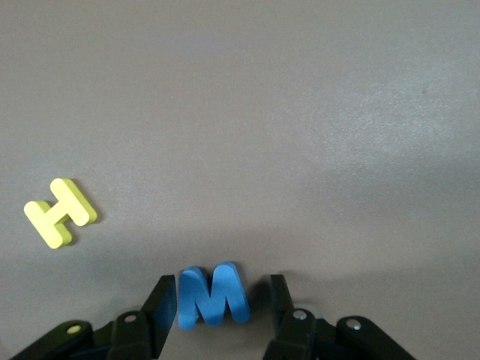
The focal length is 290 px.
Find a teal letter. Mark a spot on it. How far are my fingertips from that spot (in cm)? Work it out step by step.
Where the fingertips would meet: at (222, 286), depth ≈ 16.4 cm
Teal letter: at (196, 296), depth ≈ 15.3 cm
Forward = object depth − fingertip depth = 15.3 − 16.4 = -1.1 cm
Right of the fingertips ≈ -1.3 cm
Down from the fingertips ≈ 0.1 cm
Straight-line distance = √(forward² + right² + down²) = √((-1.1)² + (-1.3)² + 0.1²) = 1.7 cm
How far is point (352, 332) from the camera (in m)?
0.100
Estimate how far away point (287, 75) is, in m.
0.164
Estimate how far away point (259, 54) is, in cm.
16.6
